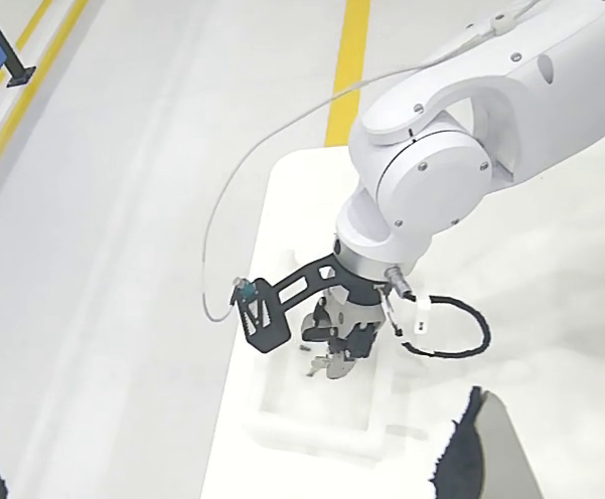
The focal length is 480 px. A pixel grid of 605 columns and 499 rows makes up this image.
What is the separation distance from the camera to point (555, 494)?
1.628 feet

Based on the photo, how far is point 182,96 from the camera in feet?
7.09

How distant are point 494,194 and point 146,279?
1.12 metres

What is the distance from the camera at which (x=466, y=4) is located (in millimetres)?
2192

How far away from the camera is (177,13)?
2.62m

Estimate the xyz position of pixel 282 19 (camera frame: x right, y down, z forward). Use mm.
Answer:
(-102, -998, 2373)

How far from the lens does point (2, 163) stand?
2.12 metres

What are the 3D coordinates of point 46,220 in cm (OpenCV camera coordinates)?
(-100.1, -13.6, 181.7)

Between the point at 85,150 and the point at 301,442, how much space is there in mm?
1892

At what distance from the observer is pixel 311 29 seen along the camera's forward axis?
2.28m

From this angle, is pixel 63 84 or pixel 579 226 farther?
pixel 63 84

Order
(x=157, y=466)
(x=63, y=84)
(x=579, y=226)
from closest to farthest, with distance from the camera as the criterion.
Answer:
(x=579, y=226) < (x=157, y=466) < (x=63, y=84)

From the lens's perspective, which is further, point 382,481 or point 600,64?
point 382,481

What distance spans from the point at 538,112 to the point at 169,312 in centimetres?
125.0

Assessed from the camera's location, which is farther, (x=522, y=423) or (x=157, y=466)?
(x=157, y=466)

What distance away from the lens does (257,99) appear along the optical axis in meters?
2.05

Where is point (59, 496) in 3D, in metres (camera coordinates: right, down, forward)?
(-0.641, 0.654, 1.107)

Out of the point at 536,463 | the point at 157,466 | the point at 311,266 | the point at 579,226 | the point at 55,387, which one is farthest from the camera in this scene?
the point at 55,387

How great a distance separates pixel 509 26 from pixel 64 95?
246.0 cm

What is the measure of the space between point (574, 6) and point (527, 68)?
51 millimetres

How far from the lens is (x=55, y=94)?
240.2cm

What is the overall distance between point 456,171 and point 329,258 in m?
0.13

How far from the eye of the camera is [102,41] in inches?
102.90
